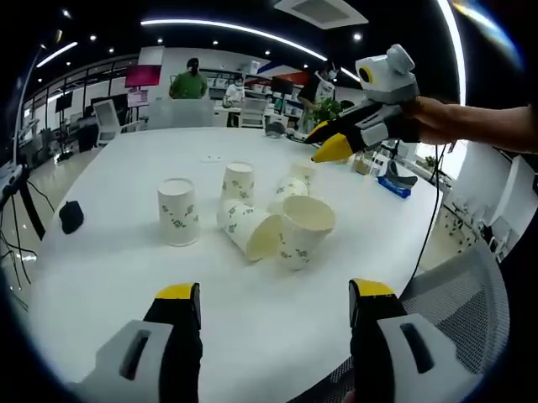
how long is the paper cup at [308, 218] Answer: About 10.0 cm
Please check if the paper cup at [308, 218]'s width goes beyond 11 cm. Write 1 for yes and 0 for no. Answer: 0
Distance of the paper cup at [308, 218] from the lens? Answer: About 24.8 cm
